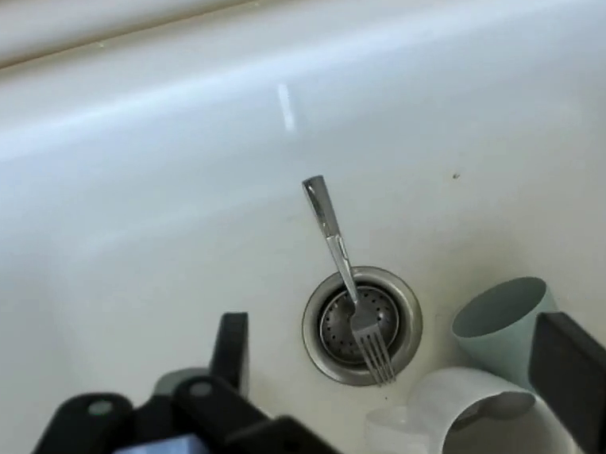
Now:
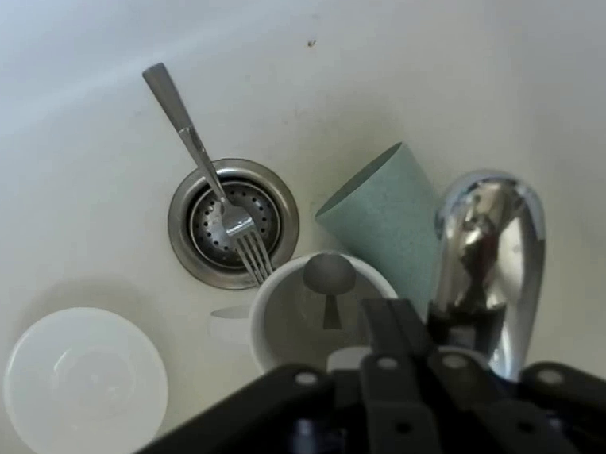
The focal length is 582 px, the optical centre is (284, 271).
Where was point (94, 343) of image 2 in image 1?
hidden
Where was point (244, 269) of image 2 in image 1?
[363, 366]
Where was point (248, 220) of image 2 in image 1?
[374, 322]
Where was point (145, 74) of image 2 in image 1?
[306, 182]
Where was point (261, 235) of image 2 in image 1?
[382, 335]
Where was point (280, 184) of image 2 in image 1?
[409, 294]
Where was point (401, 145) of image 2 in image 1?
[546, 285]
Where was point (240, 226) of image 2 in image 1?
[367, 328]
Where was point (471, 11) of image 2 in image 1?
[595, 168]
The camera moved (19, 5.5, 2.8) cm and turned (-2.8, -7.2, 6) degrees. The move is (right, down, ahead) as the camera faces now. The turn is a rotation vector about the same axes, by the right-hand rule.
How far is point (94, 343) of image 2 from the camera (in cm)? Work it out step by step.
Match in image 1: hidden, so can't triangulate
Depth: about 49.3 cm
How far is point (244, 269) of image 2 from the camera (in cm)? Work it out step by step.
Match in image 1: (363, 366)
Lens distortion: small
Corrected for the turn = (363, 366) rotated by (2.8, 7.2, -6) degrees = (447, 326)
Disparity in x = 447 - 244 = 203 px
Pixels from centre = 447 - 284 = 163 px
Depth = (focal length * move right - pixels from centre * move ahead) / disparity = (582 * 19 - 163 * 2.8) / 203 = (11058 - 456.4) / 203 = 10601.6 / 203 = 52.2 cm
